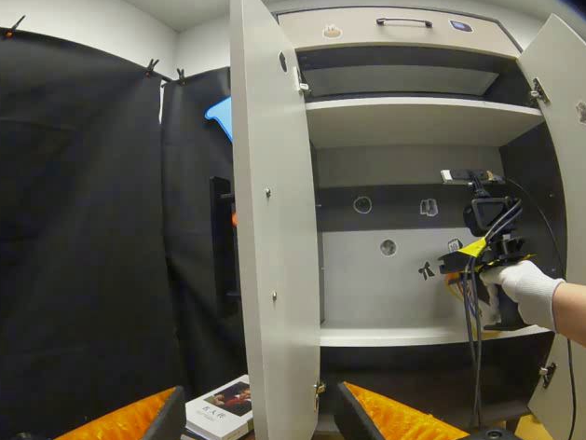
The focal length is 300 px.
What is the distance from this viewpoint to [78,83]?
0.61 m

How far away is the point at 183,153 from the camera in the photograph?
968 mm

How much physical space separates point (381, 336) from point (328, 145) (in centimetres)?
45.7

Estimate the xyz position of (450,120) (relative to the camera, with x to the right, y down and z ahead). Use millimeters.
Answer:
(298, -224, 482)

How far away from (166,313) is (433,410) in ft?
2.77

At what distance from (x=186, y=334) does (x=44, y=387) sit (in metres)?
0.56

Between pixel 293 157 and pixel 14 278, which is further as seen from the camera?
pixel 14 278

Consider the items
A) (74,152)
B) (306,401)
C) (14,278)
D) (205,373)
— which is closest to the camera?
(306,401)

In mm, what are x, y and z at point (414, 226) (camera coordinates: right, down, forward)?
(268, 8, 621)

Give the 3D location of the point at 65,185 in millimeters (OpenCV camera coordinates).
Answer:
(-581, -127, 607)

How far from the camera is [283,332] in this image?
24.1 cm

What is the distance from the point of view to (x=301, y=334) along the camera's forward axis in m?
0.30

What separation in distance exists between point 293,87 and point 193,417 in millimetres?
675

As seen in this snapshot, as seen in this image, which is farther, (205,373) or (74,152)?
(205,373)

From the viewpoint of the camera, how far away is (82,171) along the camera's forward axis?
2.159 ft

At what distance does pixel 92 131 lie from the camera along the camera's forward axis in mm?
685

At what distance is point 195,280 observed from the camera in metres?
0.93

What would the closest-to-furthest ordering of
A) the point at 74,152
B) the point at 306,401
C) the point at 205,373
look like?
the point at 306,401 < the point at 74,152 < the point at 205,373

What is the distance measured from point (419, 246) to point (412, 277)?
0.259 ft

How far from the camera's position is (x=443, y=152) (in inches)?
24.23

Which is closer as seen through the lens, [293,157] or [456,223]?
[293,157]

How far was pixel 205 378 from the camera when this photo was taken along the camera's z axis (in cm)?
91.2

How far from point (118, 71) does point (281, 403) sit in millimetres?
1090
